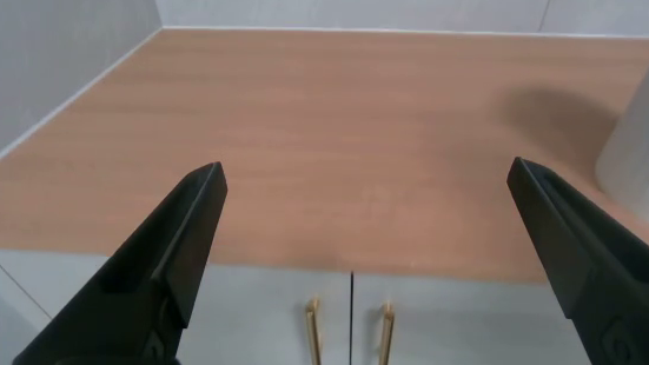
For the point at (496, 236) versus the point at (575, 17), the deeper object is the point at (575, 17).
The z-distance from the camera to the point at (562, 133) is 52.1 centimeters.
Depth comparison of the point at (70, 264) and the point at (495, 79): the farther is the point at (495, 79).
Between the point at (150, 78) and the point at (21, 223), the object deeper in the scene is the point at (150, 78).
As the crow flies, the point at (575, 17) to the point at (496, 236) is 62.5 centimeters.
